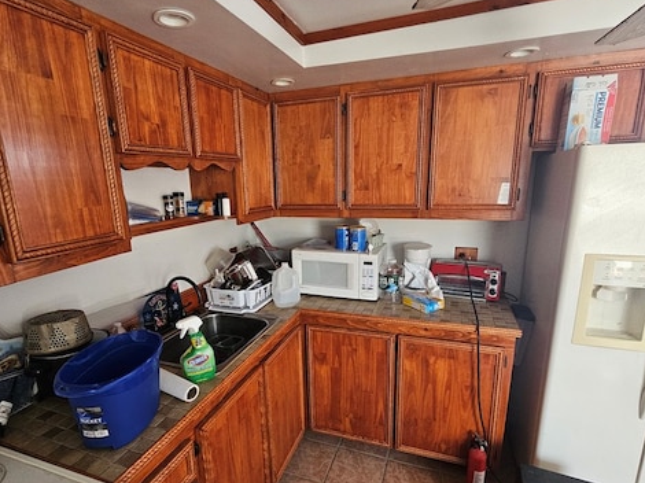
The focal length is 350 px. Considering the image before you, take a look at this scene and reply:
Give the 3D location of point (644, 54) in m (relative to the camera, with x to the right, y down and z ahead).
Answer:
(1.36, -0.79, 1.60)

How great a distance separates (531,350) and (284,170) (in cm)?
169

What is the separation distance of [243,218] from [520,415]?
1.89 meters

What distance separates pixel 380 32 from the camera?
162 centimetres

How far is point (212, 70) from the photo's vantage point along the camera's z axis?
1.63 metres

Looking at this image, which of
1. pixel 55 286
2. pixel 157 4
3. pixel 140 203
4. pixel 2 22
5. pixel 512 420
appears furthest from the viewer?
pixel 512 420

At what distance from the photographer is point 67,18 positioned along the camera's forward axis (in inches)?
40.7

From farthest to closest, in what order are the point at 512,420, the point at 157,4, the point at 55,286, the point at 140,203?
the point at 512,420
the point at 140,203
the point at 55,286
the point at 157,4

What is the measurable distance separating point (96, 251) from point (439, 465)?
209 cm

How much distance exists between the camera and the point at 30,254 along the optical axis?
92 cm

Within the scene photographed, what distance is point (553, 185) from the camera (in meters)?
1.69

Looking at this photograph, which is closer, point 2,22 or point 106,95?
point 2,22

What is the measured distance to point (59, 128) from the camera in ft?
3.27

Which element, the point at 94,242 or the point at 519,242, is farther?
the point at 519,242

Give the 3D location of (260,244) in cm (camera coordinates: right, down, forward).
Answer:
(-47, 4, 254)

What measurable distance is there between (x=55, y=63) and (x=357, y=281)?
160cm

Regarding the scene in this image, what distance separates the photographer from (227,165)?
1.77m

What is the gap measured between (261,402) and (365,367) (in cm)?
64

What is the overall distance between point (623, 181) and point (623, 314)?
0.56 meters

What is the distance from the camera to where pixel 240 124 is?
1.83m

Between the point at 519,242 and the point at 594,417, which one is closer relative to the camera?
the point at 594,417

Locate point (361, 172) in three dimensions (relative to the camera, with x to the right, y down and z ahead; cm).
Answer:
(22, -39, 205)

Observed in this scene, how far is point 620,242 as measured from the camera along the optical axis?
54.5 inches
